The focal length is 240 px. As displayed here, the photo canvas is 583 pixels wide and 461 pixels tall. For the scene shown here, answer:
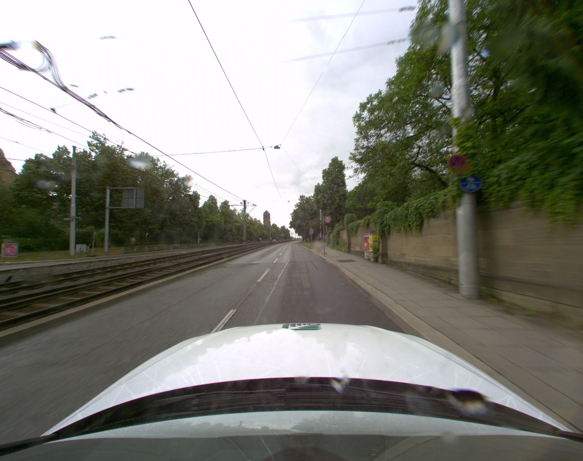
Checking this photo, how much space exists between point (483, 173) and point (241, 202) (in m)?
37.2

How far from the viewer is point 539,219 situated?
384 cm

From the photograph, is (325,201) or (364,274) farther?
(325,201)

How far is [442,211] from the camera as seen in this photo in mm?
6640

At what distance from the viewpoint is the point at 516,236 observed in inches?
169

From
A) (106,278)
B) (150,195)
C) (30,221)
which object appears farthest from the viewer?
(150,195)

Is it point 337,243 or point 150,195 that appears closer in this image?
point 337,243

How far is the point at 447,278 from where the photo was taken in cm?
632

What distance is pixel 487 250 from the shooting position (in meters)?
4.99

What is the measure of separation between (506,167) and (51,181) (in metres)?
34.7

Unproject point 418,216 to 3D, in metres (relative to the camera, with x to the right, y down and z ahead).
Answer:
(4.29, -0.46, 7.81)

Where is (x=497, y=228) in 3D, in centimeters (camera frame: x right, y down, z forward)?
(422, -4, 470)

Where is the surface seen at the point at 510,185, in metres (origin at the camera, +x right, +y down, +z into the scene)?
(4.05, -0.81, 4.25)

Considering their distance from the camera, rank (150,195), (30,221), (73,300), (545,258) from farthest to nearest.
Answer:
(150,195), (30,221), (73,300), (545,258)

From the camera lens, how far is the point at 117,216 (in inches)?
1135

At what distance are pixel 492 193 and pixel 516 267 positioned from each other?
1.47 metres

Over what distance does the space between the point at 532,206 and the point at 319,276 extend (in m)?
6.16

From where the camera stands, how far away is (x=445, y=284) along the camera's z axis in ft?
19.7

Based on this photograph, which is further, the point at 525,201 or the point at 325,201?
the point at 325,201

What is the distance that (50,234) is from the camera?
26.8 metres

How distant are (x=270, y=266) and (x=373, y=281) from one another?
6.01 meters

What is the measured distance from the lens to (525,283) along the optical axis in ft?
13.3

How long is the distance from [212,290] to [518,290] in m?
6.97
